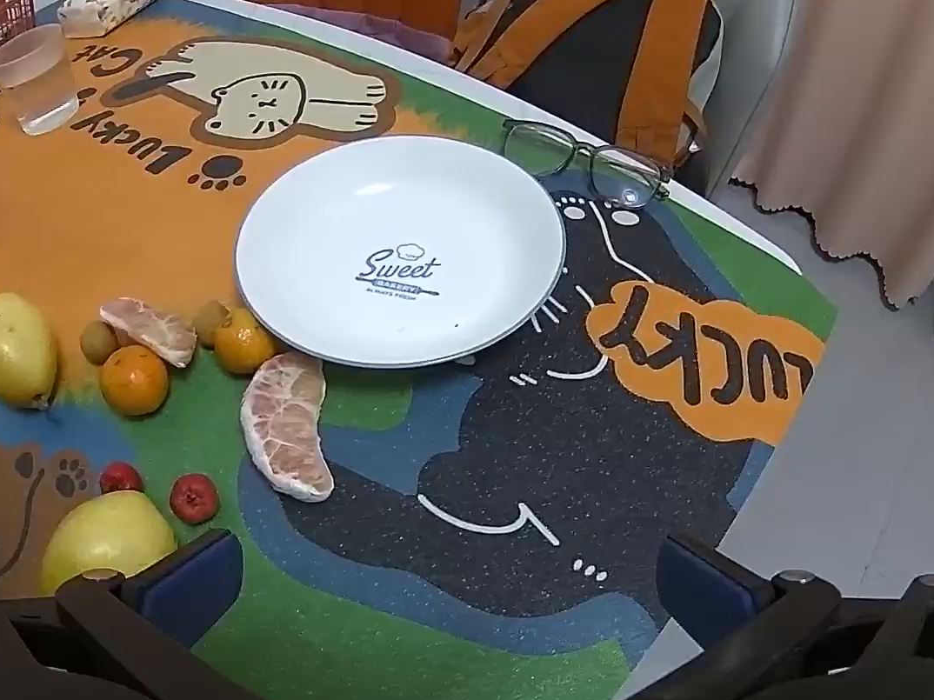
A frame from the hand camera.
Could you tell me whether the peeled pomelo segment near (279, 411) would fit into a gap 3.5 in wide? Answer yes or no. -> yes
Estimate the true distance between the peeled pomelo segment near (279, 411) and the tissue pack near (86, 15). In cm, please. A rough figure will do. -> It comes to 70 cm.
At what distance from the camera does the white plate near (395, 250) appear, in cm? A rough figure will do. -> Somewhere near 43 cm.
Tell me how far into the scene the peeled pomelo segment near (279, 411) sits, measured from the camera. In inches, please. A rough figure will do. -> The peeled pomelo segment near (279, 411) sits about 14 in away.
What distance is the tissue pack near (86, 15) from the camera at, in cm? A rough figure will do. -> Maybe 66 cm.
